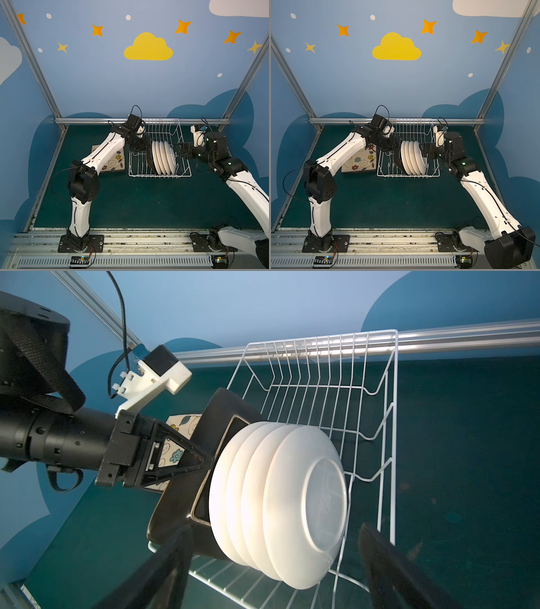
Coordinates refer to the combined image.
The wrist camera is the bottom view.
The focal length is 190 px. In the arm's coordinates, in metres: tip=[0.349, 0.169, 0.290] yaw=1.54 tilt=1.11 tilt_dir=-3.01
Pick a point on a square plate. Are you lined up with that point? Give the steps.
Square plate: pixel (181, 505)
Going straight down, the gripper lands at: (317, 558)
Offset right in the image ~ -0.137 m
Offset up in the image ~ 0.046 m
Image right, in the arm's axes = (cos(yaw), sin(yaw)) = (cos(1.54), sin(1.54)) = (0.031, 1.000)
Image up, in the arm's axes = (-sin(yaw), cos(yaw)) = (-1.000, 0.031)
Move = offset right * image right + offset up * image up = -0.137 * (0.031, 1.000) + 0.046 * (-1.000, 0.031) = (-0.050, -0.136) m
Target = tip + move = (0.349, 0.169) + (-0.050, -0.136) = (0.299, 0.033) m
Length of the move = sqrt((-0.050)**2 + (-0.136)**2) = 0.145 m
Lined up (within 0.02 m)? 0.145 >= 0.02, so no
